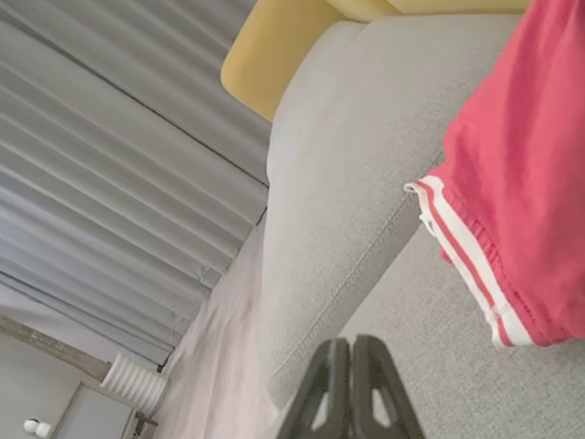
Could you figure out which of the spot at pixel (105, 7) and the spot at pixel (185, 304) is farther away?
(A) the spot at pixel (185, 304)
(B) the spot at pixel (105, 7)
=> (A)
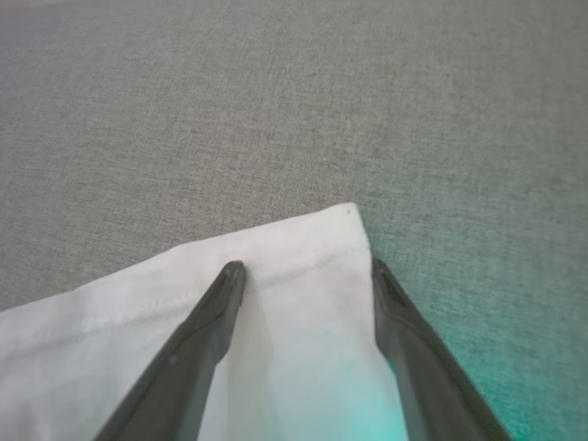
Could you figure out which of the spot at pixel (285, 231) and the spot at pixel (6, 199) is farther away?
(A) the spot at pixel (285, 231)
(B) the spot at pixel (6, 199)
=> (B)
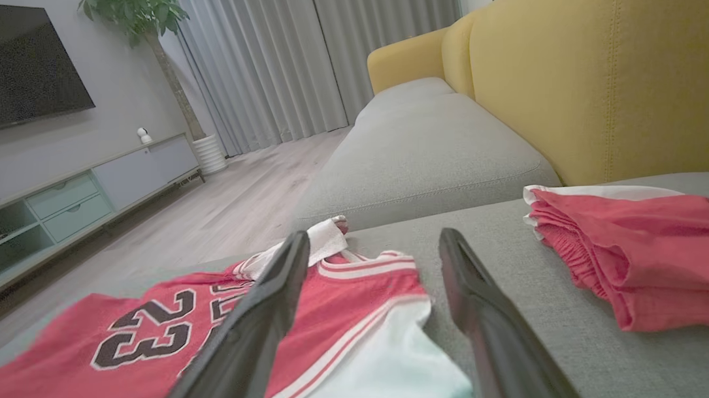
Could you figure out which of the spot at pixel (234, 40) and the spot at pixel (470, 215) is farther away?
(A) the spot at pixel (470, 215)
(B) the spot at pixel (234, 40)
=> (B)
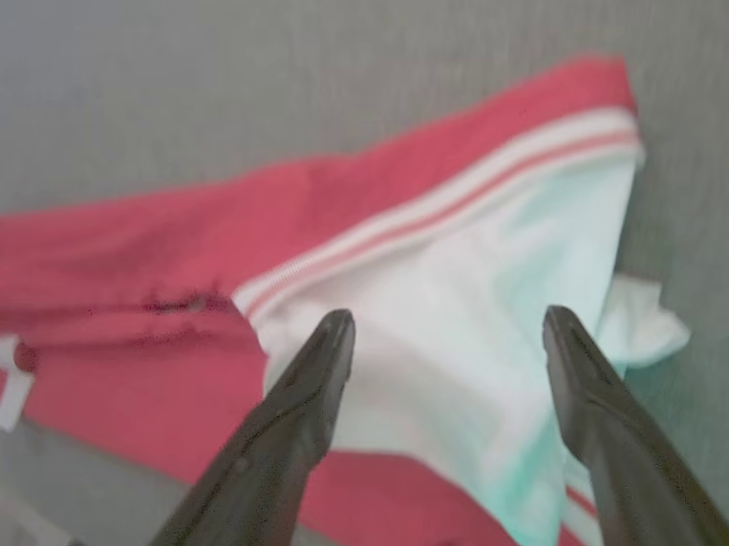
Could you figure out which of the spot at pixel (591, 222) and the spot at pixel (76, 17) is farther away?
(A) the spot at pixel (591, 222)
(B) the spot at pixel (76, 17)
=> (B)
